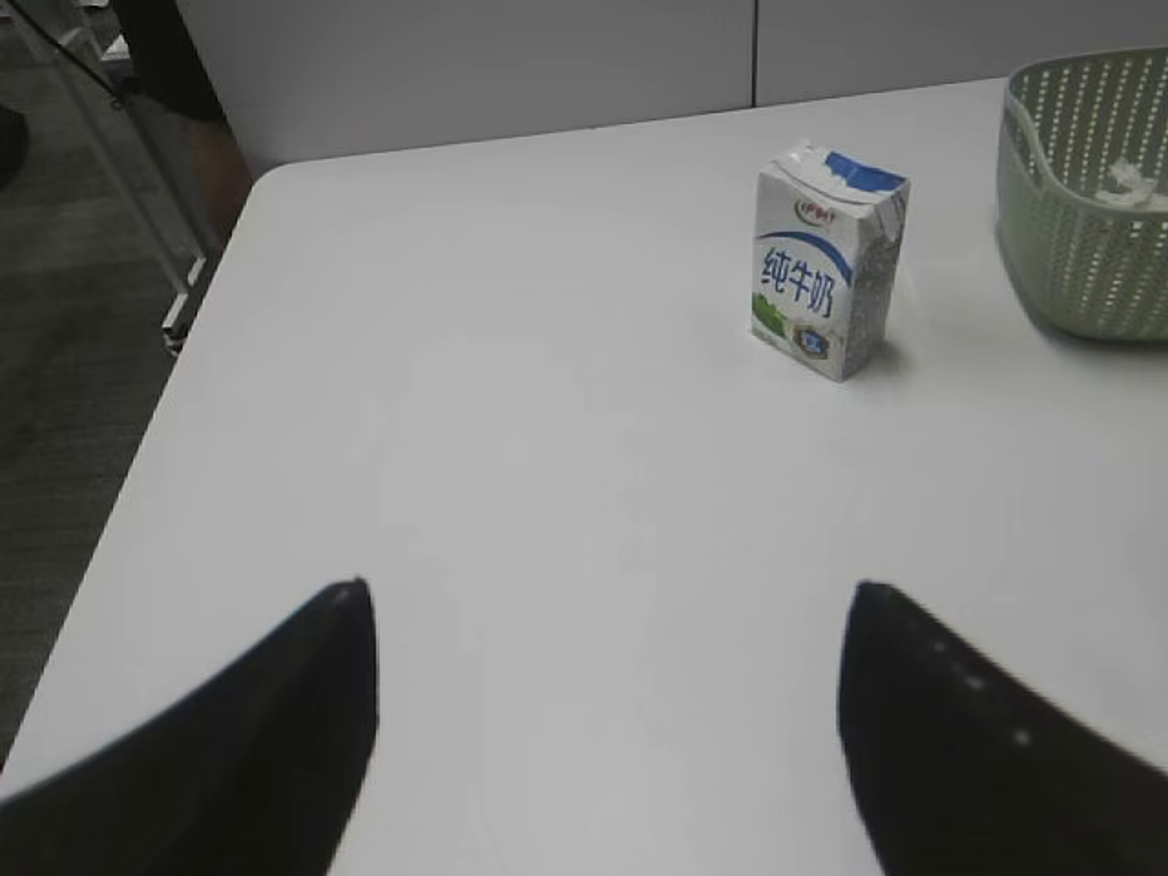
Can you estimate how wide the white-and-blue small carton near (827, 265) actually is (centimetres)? 7.1 cm
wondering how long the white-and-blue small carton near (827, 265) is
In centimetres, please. 11.4 cm
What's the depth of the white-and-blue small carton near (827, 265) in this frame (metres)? 0.435 m
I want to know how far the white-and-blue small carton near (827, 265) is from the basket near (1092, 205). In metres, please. 0.123 m
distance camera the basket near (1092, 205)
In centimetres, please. 42.3 cm
